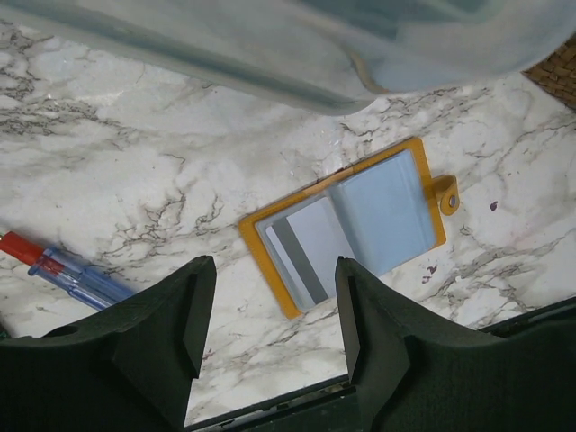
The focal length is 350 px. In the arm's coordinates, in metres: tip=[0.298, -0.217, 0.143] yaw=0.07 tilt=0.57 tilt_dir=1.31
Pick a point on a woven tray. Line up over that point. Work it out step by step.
Woven tray: pixel (554, 74)
Spot straight below the gripper: (247, 190)
Offset right in the image ≈ 0.249 m
Offset up in the image ≈ 0.085 m
Image right, in the arm's axes = (cos(yaw), sin(yaw)) = (cos(0.07), sin(0.07)) = (0.998, 0.070)
Image up, in the arm's axes = (-sin(yaw), cos(yaw)) = (-0.070, 0.998)
Move = offset right × image right + offset up × image up = 0.249 × (0.998, 0.070) + 0.085 × (-0.070, 0.998) = (0.243, 0.102) m
New position = tip + move = (0.298, -0.217) + (0.243, 0.102) = (0.541, -0.115) m
Distance to move = √(0.243² + 0.102²) = 0.264 m
Lined up to begin with (within 0.02 m)? 0.264 ≥ 0.02, so no
